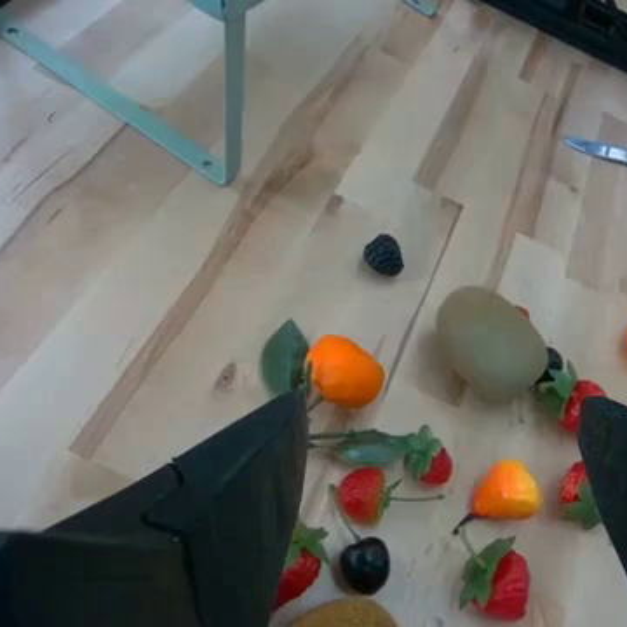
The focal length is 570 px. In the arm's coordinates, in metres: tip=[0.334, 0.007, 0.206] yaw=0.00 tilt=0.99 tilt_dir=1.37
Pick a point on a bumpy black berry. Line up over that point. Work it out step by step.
Bumpy black berry: at (384, 251)
Where the gripper would land: (303, 583)
Error right in the picture ≈ 0.031 m
Error up in the picture ≈ 0.193 m
Picture right, in the arm's axes = (cos(yaw), sin(yaw)) = (cos(0.00), sin(0.00)) = (1.000, 0.000)
Picture up, in the arm's axes = (-sin(yaw), cos(yaw)) = (0.000, 1.000)
Move = error right · picture right + error up · picture up = 0.031 · (1.000, 0.000) + 0.193 · (0.000, 1.000) = (0.031, 0.193) m
New position = tip + move = (0.334, 0.007) + (0.031, 0.193) = (0.365, 0.200) m
Distance to move = √(0.031² + 0.193²) = 0.195 m
Lined up to begin with (within 0.02 m)? 0.195 ≥ 0.02, so no
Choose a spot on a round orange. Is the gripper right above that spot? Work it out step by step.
Round orange: at (349, 375)
Where the gripper would land: (303, 583)
Error right in the picture ≈ 0.011 m
Error up in the picture ≈ 0.094 m
Picture right, in the arm's axes = (cos(yaw), sin(yaw)) = (cos(0.00), sin(0.00)) = (1.000, 0.000)
Picture up, in the arm's axes = (-sin(yaw), cos(yaw)) = (0.000, 1.000)
Move = error right · picture right + error up · picture up = 0.011 · (1.000, 0.000) + 0.094 · (0.000, 1.000) = (0.011, 0.094) m
New position = tip + move = (0.334, 0.007) + (0.011, 0.094) = (0.345, 0.101) m
Distance to move = √(0.011² + 0.094²) = 0.095 m
Lined up (within 0.02 m)? 0.095 ≥ 0.02, so no
